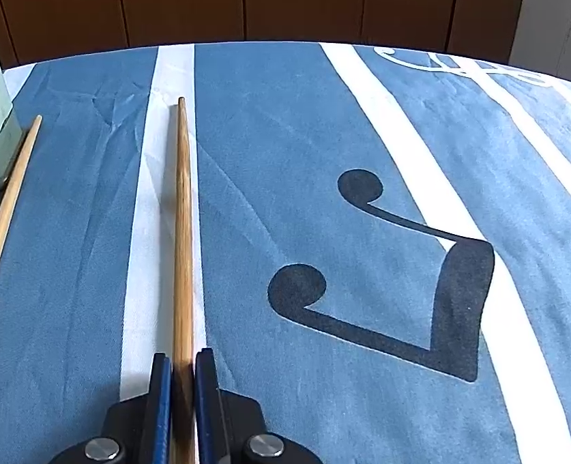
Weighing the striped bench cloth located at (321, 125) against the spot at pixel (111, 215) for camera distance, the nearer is the spot at pixel (111, 215).
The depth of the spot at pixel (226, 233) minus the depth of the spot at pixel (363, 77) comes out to -0.122 meters.
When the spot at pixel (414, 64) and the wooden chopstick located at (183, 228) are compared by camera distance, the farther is the spot at pixel (414, 64).
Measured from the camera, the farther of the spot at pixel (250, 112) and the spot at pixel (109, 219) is the spot at pixel (250, 112).
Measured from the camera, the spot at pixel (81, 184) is 0.183 meters away.
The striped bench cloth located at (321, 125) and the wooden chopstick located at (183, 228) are 0.111 meters apart.
